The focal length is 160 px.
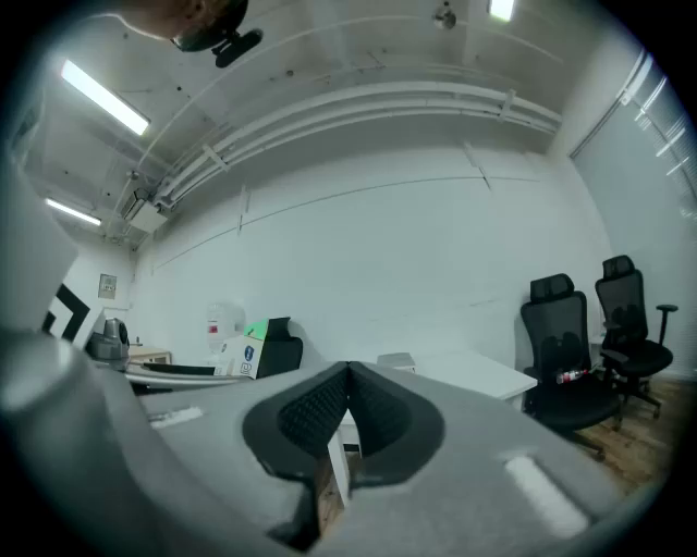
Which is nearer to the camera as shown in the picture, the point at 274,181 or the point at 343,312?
the point at 343,312

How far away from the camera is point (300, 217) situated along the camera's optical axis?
4.563ft

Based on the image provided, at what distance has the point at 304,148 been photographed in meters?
1.612

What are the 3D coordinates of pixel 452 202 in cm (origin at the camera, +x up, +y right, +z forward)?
(62.4, 84.0, 115.8)

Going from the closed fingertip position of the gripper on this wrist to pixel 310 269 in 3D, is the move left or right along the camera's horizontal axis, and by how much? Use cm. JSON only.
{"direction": "left", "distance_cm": 30.4}

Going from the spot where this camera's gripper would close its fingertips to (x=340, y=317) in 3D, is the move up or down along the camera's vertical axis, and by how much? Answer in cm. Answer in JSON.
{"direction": "down", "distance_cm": 22.5}

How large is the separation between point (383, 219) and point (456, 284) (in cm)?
73.2

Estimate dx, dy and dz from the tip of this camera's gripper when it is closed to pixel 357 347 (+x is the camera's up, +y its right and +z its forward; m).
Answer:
(-0.430, 0.058, 0.988)

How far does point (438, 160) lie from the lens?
126.1 centimetres

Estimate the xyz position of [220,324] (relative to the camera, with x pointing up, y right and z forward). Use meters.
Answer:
(-0.381, -1.067, 1.119)

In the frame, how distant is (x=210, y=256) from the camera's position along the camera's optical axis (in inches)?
61.07

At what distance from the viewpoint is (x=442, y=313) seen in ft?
3.371

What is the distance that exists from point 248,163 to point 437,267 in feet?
8.539

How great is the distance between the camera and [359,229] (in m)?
1.258

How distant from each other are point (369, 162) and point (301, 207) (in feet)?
2.585

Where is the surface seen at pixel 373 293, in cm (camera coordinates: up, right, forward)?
(-10.4, 15.9, 114.5)

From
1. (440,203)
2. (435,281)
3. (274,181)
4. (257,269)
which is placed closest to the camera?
(435,281)

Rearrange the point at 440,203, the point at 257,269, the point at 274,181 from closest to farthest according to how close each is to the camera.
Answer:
the point at 440,203 < the point at 257,269 < the point at 274,181

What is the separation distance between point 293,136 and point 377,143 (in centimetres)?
85.1

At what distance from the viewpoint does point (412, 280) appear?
1.111m

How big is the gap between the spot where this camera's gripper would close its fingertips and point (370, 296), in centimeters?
105.0

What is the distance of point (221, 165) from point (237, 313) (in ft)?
5.171

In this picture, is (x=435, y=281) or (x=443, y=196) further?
(x=443, y=196)

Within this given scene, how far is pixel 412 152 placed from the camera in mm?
1329

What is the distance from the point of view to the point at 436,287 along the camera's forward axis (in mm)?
1068

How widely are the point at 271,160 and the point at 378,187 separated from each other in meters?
1.457
